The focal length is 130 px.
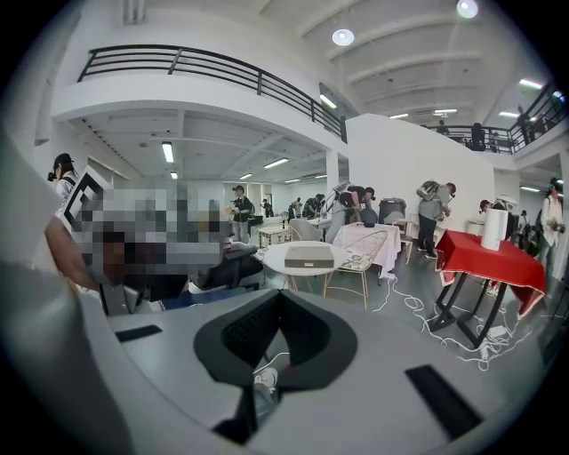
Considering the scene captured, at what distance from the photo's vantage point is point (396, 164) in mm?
2546

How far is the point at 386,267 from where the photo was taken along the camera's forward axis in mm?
1179

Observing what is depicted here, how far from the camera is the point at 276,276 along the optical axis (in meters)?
1.757

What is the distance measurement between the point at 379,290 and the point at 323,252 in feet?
3.954

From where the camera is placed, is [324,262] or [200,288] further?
[200,288]

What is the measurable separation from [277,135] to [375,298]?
3.236m

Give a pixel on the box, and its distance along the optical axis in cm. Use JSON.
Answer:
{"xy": [308, 257], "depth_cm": 63.6}

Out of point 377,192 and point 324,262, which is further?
point 377,192

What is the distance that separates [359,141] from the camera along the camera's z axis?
3.241m

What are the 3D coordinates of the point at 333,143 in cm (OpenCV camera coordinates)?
(135.9, -214.2, 310.8)

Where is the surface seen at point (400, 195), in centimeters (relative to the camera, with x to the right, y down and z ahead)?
(282.1, -70.8, 256.6)

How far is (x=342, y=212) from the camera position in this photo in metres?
1.998

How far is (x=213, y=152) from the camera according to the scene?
3491mm

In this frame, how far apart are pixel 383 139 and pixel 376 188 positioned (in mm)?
1351

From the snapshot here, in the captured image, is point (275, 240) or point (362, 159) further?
point (362, 159)

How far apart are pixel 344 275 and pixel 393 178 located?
283.4cm

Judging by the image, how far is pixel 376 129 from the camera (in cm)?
277.0

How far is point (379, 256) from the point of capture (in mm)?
1254
